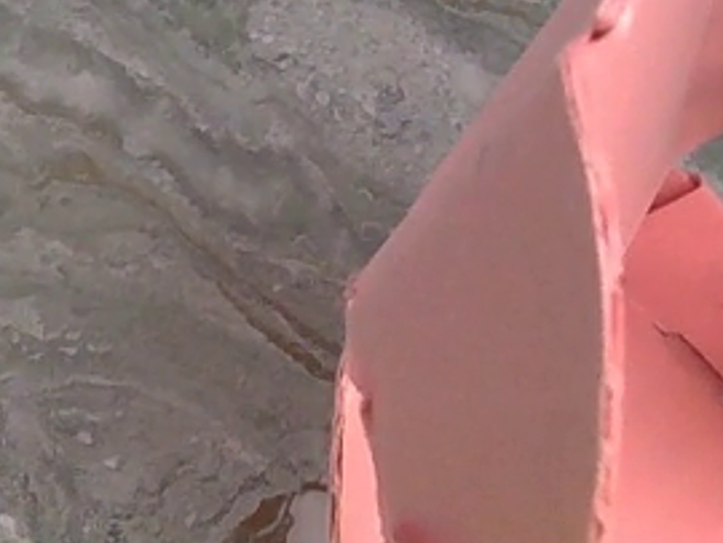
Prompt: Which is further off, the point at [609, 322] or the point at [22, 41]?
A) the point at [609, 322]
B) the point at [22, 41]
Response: B

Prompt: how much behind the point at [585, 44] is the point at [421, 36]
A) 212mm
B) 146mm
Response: A

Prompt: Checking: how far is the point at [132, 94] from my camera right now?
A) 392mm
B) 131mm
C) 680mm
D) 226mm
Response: D

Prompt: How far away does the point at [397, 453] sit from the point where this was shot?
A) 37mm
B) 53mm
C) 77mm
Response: C

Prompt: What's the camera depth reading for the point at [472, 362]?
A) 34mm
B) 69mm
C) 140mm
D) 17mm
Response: B

